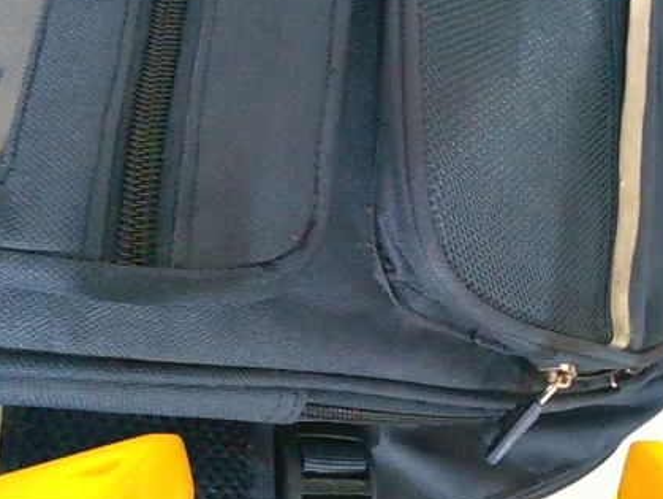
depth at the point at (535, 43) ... 0.200 m
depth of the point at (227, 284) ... 0.137 m
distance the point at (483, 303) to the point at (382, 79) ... 0.066 m
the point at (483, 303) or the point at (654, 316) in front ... The point at (483, 303)
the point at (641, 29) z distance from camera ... 0.223 m
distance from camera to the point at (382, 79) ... 0.168 m
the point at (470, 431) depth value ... 0.217 m
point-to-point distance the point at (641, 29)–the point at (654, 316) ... 0.107 m
